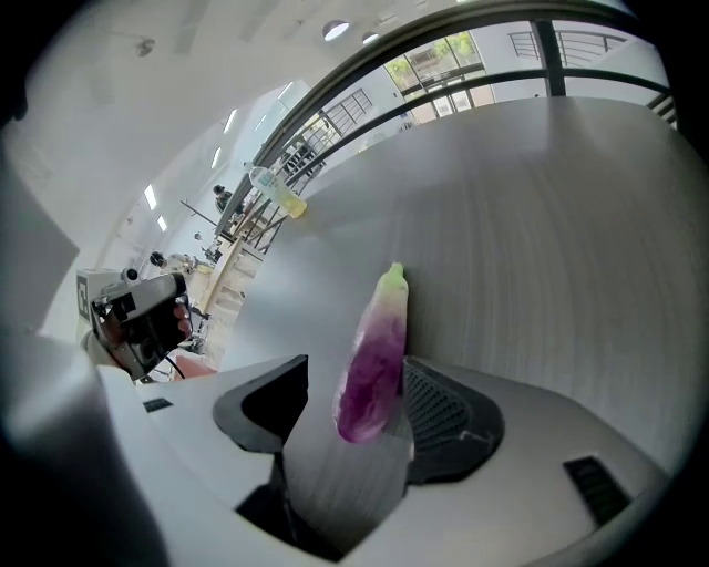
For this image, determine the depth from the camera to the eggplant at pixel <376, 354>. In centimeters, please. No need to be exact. It's roughly 13 cm from the lens.
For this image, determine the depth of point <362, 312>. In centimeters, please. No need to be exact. It's about 19 cm away.
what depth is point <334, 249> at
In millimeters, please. 288 mm, roughly.
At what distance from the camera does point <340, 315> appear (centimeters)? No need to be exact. Roughly 21 cm from the viewpoint.
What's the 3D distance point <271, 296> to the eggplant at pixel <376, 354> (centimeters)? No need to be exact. roughly 31 cm
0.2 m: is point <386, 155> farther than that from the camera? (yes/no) Yes.
